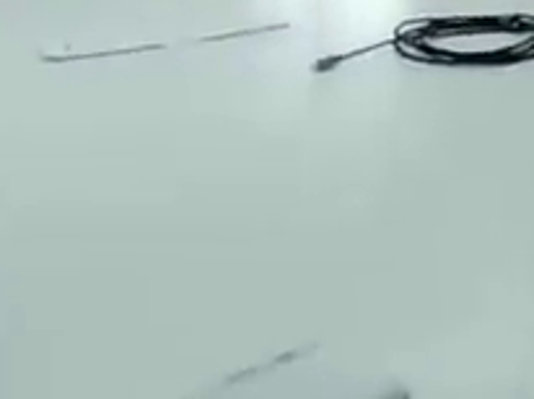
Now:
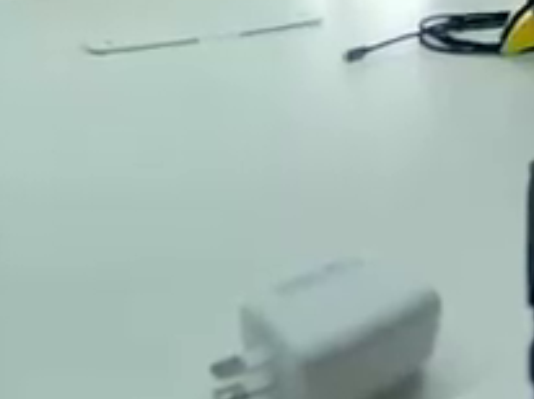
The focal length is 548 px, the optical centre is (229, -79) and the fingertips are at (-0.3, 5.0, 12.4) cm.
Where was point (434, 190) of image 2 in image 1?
[414, 213]
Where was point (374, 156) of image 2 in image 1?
[349, 174]
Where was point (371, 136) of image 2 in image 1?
[346, 150]
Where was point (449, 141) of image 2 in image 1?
[429, 157]
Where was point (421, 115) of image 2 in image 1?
[398, 128]
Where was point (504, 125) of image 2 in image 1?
[486, 140]
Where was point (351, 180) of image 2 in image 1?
[325, 200]
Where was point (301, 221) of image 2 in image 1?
[273, 246]
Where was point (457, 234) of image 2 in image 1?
[441, 263]
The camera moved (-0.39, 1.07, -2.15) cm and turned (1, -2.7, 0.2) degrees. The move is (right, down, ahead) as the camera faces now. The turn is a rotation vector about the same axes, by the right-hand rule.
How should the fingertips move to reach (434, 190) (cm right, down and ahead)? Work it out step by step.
In image 1: (414, 213)
Lens distortion: too large to triangulate
Depth by eye ≈ 23.1 cm
Right of the camera ≈ 10.0 cm
Down from the camera ≈ 13.2 cm
From the fingertips = (right, down, depth) − fingertips = (10.0, 13.2, 23.1) − (-0.3, 5.0, 12.4) = (10.3, 8.2, 10.7) cm
If I closed now, would that point be between the fingertips? no
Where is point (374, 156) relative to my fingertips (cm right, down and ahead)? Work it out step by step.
In image 1: (349, 174)
Lens distortion: too large to triangulate
Depth by eye ≈ 28.0 cm
Right of the camera ≈ 8.2 cm
Down from the camera ≈ 13.3 cm
From the fingertips = (right, down, depth) − fingertips = (8.2, 13.3, 28.0) − (-0.3, 5.0, 12.4) = (8.5, 8.3, 15.6) cm
If I closed now, would that point be between the fingertips? no
